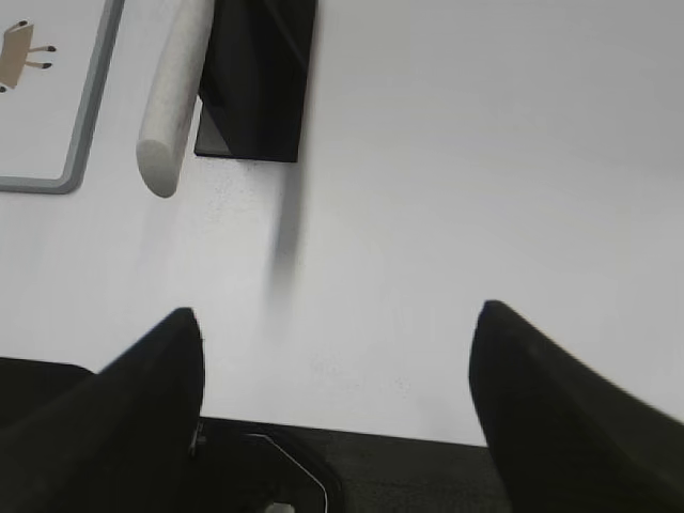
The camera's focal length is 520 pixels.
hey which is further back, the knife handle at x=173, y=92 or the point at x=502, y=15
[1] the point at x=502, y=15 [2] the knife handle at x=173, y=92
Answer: 1
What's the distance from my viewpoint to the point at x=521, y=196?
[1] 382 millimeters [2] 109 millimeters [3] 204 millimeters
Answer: 1
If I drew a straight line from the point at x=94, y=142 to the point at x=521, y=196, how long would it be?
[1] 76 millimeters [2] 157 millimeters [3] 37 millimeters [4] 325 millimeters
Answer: 4
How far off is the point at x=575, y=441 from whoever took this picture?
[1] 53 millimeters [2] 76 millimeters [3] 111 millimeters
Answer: 2
